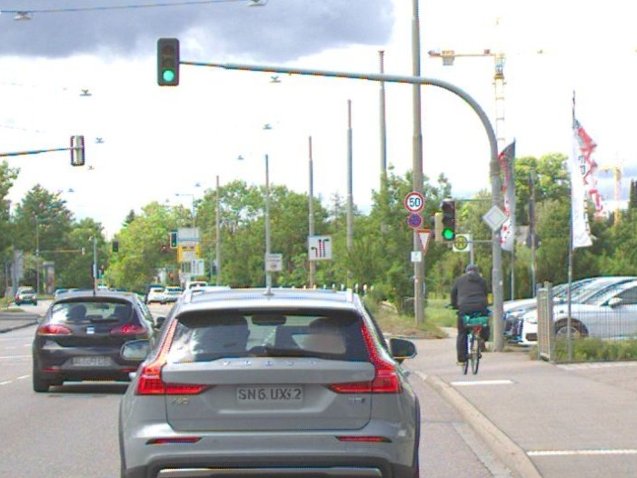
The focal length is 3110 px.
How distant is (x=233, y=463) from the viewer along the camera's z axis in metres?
17.9

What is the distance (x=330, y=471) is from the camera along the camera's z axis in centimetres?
1801

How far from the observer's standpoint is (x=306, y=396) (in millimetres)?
18077

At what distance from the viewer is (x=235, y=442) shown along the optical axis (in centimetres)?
1789

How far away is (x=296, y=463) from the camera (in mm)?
17836

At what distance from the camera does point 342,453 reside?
1788 centimetres

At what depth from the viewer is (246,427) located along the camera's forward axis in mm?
17955

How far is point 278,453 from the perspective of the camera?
17853 mm

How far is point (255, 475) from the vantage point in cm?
1785
